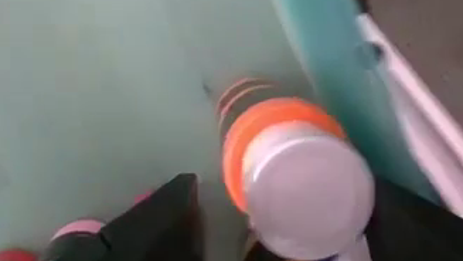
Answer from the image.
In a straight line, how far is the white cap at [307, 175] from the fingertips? 1.6 cm
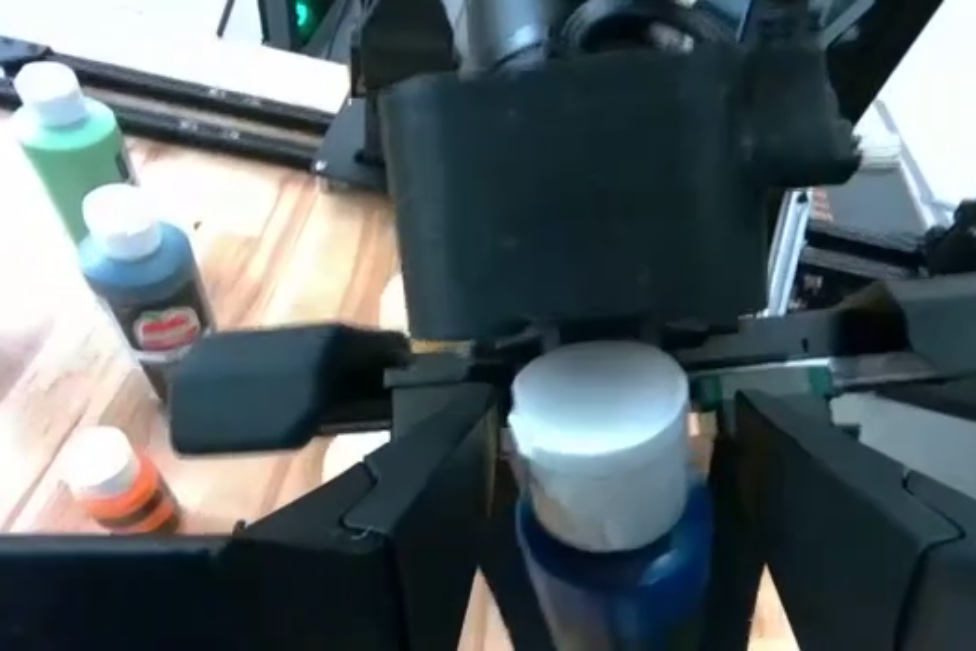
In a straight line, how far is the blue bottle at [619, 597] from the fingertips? 2.9 cm
